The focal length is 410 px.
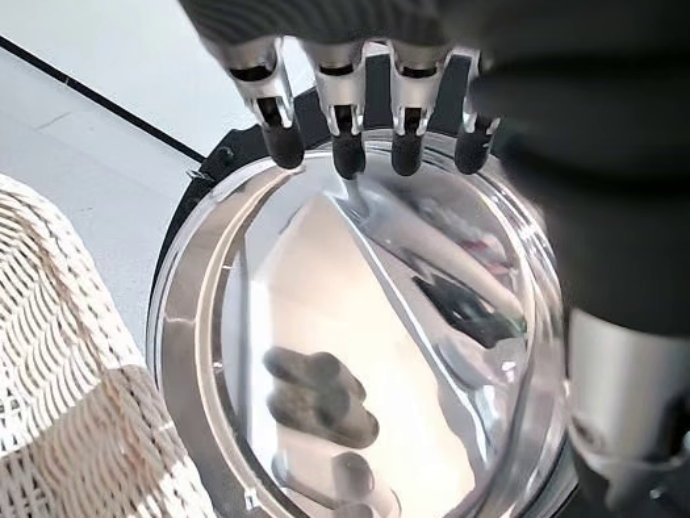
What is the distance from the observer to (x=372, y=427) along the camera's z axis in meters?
0.251

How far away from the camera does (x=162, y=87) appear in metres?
1.372

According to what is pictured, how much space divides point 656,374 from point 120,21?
5.273 ft

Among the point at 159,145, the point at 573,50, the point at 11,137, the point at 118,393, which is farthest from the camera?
the point at 159,145

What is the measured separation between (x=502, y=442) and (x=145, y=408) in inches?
7.39

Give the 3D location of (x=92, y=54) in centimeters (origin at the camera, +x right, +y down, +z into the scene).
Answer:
(-75.4, -61.1, 130.0)

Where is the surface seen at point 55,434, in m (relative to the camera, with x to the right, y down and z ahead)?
(-0.144, 0.088, 0.207)

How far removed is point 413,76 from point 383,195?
11.0 cm

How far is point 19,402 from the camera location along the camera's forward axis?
0.718 feet

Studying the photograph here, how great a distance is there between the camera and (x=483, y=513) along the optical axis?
218mm

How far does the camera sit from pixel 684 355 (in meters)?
0.062

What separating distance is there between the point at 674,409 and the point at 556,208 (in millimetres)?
41

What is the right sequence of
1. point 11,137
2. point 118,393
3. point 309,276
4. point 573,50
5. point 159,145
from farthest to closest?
1. point 159,145
2. point 11,137
3. point 309,276
4. point 118,393
5. point 573,50

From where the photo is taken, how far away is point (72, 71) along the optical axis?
51.01 inches

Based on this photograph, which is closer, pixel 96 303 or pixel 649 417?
pixel 649 417

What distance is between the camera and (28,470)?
201 mm

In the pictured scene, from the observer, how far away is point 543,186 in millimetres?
63

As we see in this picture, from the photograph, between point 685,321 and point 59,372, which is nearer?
point 685,321

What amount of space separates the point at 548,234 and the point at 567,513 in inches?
9.10

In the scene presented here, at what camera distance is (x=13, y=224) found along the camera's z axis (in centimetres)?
24.0

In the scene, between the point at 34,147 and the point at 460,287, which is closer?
the point at 460,287

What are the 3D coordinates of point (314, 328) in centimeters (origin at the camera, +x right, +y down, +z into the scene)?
(-2.0, 4.6, 27.1)

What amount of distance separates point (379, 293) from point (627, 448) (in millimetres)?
188
